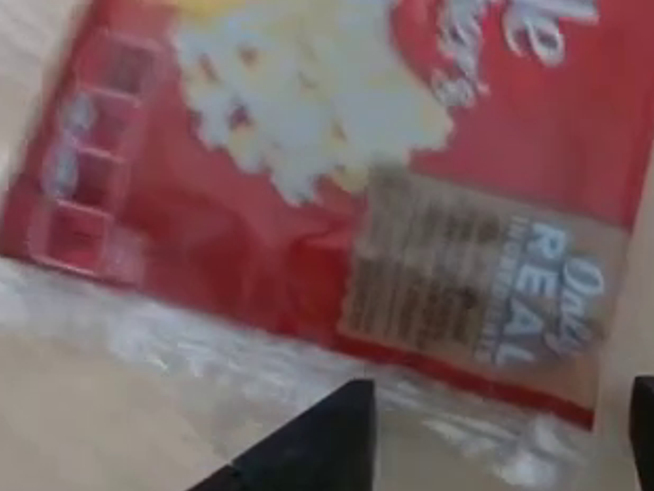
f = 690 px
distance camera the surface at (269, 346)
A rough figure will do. 0.11m
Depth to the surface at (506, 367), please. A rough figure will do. 0.10m
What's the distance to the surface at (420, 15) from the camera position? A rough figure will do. 0.11m
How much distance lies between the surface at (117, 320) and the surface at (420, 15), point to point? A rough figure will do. 0.07m
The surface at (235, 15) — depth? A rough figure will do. 0.12m
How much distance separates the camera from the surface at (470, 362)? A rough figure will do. 0.10m
